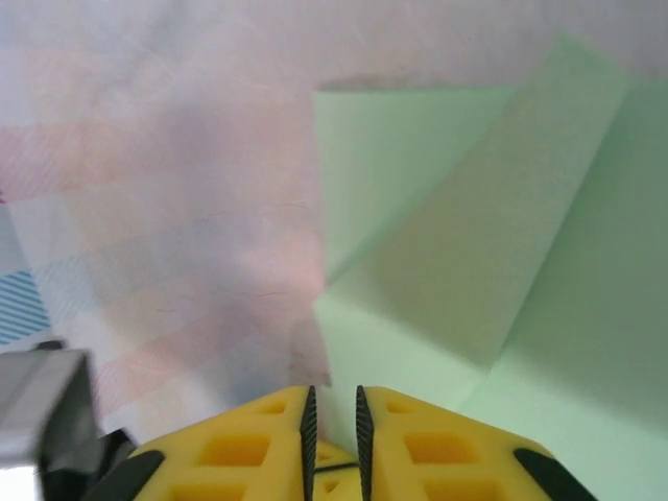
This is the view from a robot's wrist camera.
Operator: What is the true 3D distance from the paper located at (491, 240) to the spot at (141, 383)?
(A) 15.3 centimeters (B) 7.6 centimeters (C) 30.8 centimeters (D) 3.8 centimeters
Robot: (C) 30.8 centimeters
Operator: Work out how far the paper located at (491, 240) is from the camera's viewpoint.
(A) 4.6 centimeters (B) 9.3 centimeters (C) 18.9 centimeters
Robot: (B) 9.3 centimeters
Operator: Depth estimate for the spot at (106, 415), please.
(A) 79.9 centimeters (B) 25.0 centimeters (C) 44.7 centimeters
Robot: (C) 44.7 centimeters
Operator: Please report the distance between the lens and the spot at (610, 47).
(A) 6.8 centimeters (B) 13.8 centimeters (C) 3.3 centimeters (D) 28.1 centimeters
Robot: (A) 6.8 centimeters
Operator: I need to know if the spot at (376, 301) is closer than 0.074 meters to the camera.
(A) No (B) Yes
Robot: (A) No
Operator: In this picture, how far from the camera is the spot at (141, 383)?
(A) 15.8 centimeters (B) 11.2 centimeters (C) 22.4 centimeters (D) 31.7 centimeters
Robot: (D) 31.7 centimeters
